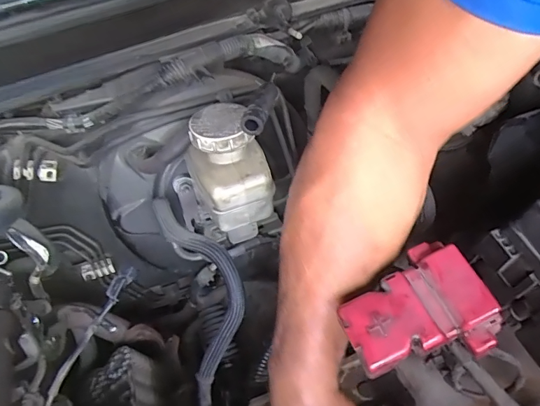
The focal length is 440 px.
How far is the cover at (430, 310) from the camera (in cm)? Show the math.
Opposite edges: (354, 350), (484, 283)
Physical size ≈ 10.2 cm
Size in the image = √((484 - 354)² + (350 - 283)²) = 146 px
Depth = focal length · physical size / size in the image = 440 · 10.2 / 146 = 30.7 cm
